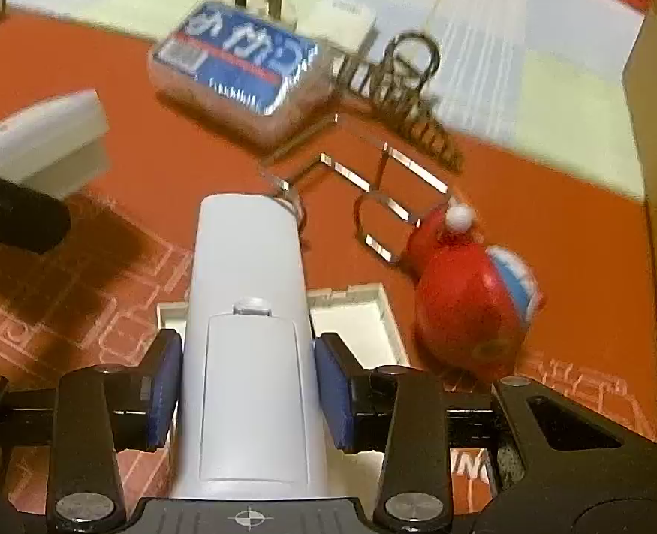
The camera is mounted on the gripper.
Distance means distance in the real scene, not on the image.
the spot at (529, 321) ↔ the spot at (441, 208) distance:
6 cm
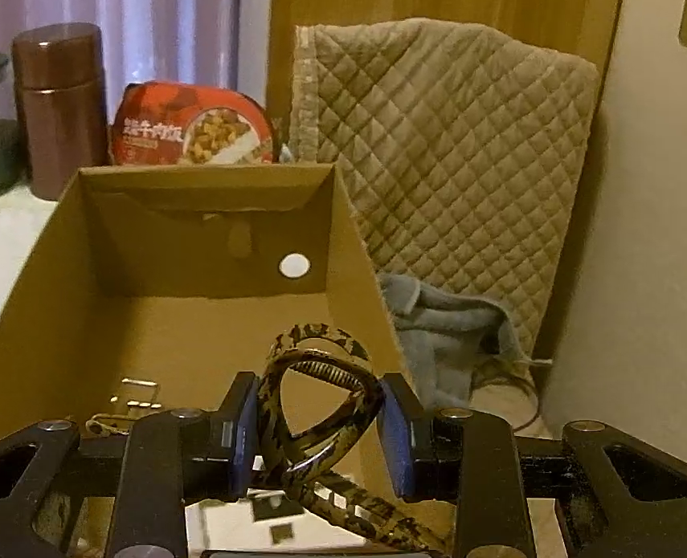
the spot at (227, 149) ↔ the spot at (479, 167) distance:
34 cm
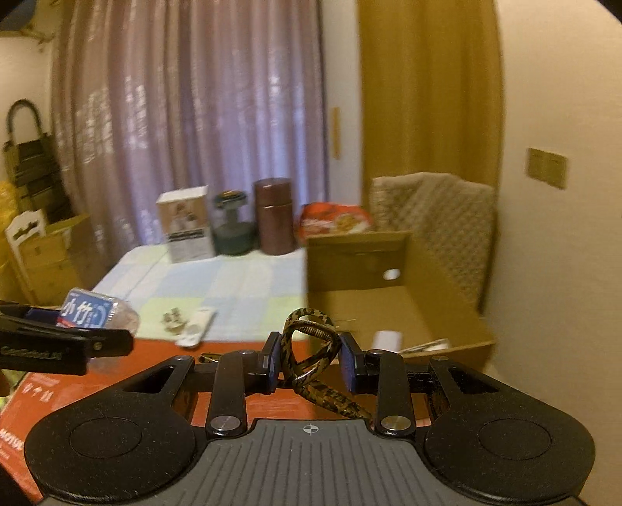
the spot at (250, 51) ↔ the spot at (196, 41) distance:
32 cm
